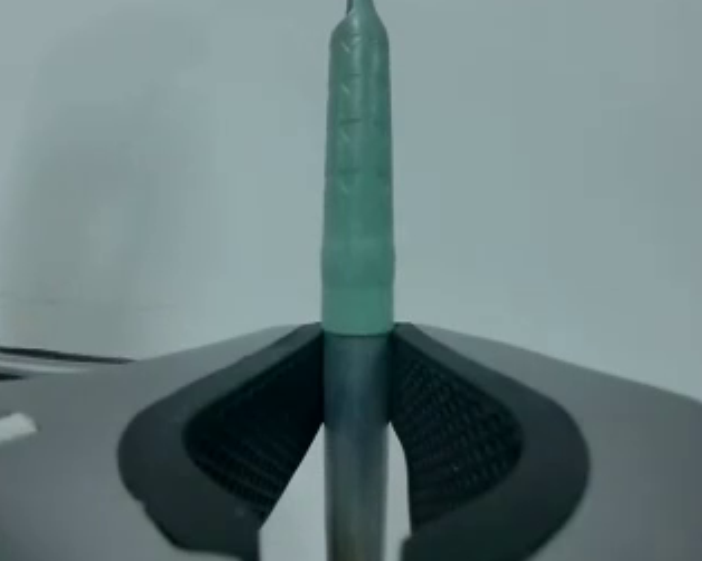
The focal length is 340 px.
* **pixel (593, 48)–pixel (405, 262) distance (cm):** 48.6
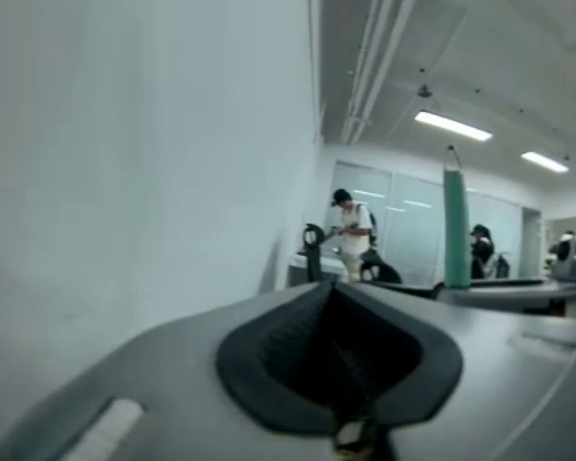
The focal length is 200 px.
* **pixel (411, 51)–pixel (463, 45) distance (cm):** 71.8
